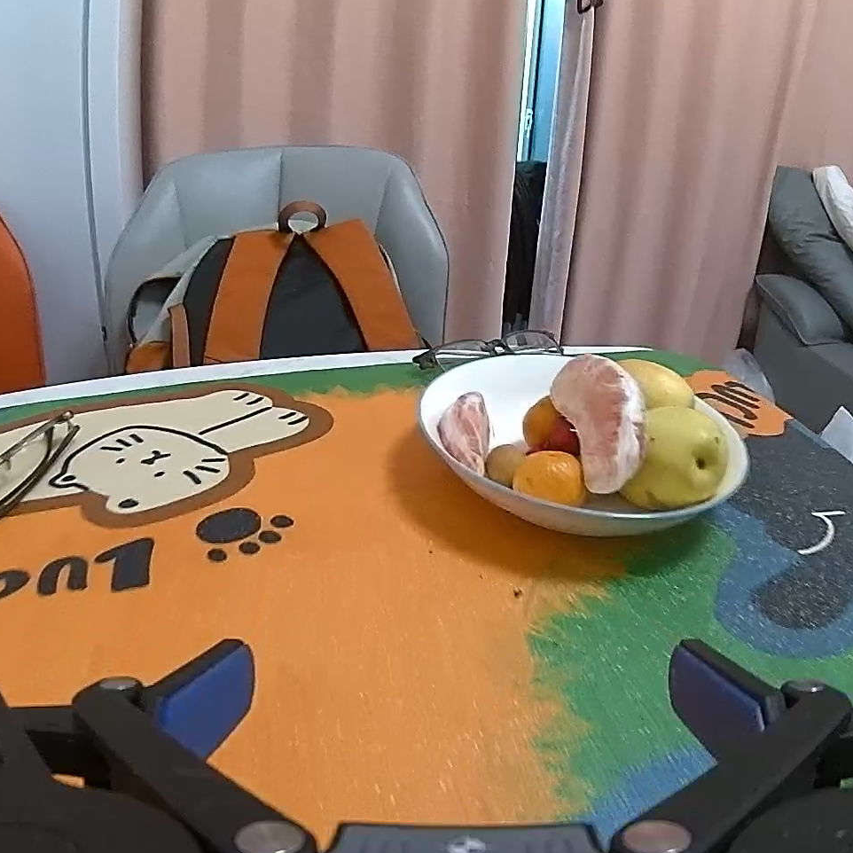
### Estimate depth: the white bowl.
about 45.8 centimetres

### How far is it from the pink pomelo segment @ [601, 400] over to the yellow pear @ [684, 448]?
about 5.2 centimetres

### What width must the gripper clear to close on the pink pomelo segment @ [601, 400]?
about 4.0 centimetres

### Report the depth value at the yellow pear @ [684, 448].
about 33.2 centimetres

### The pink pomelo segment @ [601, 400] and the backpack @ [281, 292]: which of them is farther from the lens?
the backpack

